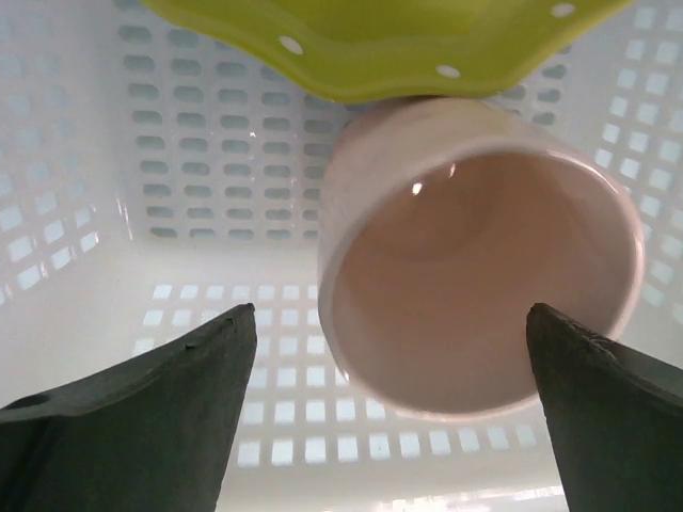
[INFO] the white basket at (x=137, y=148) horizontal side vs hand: left
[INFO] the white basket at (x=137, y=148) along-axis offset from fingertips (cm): 6.3
